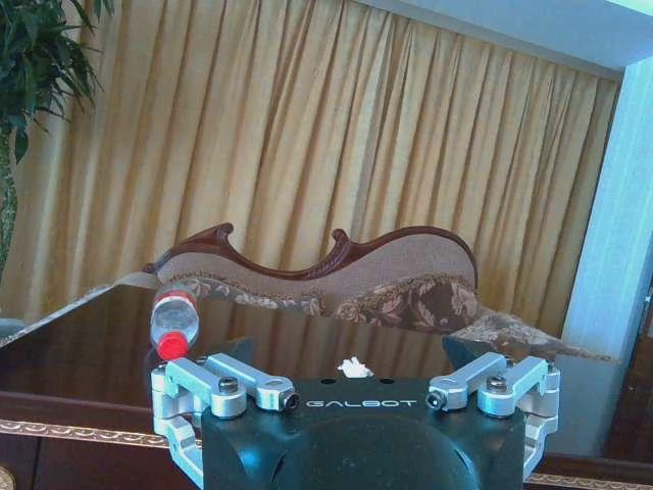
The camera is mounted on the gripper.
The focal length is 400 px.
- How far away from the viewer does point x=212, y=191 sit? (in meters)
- 2.435 meters
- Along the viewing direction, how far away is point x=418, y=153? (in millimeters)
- 2646 millimeters
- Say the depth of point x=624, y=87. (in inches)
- 91.7 inches
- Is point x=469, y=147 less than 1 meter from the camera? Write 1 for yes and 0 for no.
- 0
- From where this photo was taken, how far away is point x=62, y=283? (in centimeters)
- 231.7 centimeters
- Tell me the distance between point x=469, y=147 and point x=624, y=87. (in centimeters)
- 90.1 centimeters
